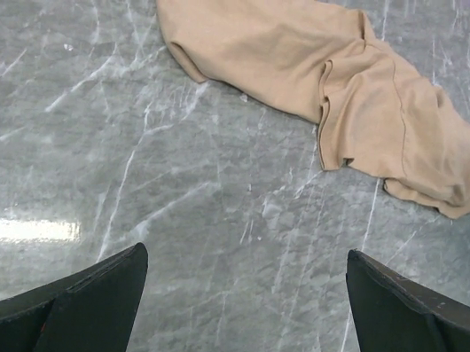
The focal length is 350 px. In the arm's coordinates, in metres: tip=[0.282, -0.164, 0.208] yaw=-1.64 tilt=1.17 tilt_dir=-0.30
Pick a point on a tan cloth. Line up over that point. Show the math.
Tan cloth: at (310, 58)
Spot straight below the gripper: (152, 276)
Gap right in the image ≈ 0.158 m
Gap up in the image ≈ 0.266 m
Image right, in the arm's axes = (cos(yaw), sin(yaw)) = (cos(-1.64), sin(-1.64)) = (-0.069, -0.998)
Image up, in the arm's axes = (-sin(yaw), cos(yaw)) = (0.998, -0.069)
Move = gap right × image right + gap up × image up = 0.158 × (-0.069, -0.998) + 0.266 × (0.998, -0.069) = (0.255, -0.176) m
Target = tip + move = (0.282, -0.164) + (0.255, -0.176) = (0.537, -0.340) m
Length of the move = √(0.255² + (-0.176)²) = 0.310 m
Already lined up (within 0.02 m)? 0.310 ≥ 0.02, so no
